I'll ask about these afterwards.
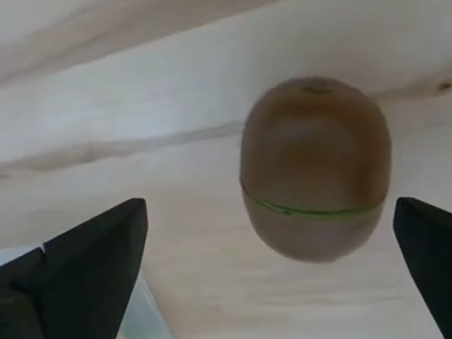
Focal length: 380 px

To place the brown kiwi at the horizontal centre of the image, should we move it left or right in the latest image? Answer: left
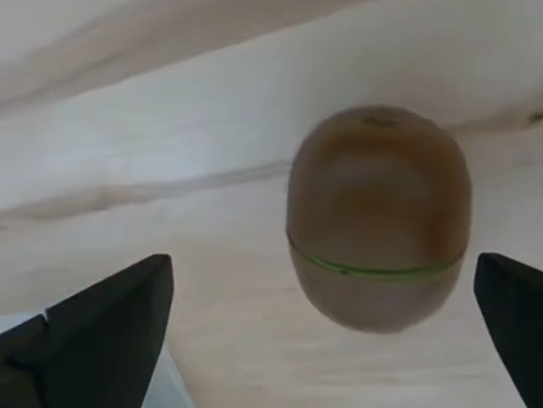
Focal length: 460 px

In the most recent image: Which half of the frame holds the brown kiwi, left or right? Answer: right
